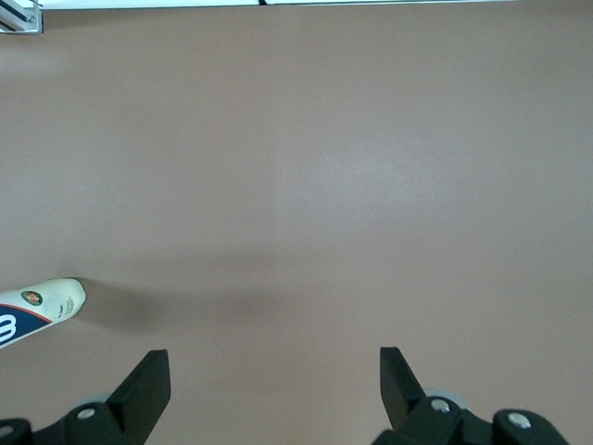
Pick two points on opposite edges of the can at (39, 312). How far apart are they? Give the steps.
Real size ≈ 6.3 cm
Edges: (28, 287), (46, 327)
Size in pixels = √((46 - 28)² + (327 - 287)²) = 44 px
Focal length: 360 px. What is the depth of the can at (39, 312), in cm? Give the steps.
Depth = focal length × real size / size in pixels = 360 × 6.3 / 44 = 51.5 cm
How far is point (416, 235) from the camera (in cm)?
61.7
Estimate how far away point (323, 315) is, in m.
0.628
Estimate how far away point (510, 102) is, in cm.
60.1
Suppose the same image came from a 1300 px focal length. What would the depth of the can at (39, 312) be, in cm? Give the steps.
Depth = focal length × real size / size in pixels = 1300 × 6.3 / 44 = 186.1 cm
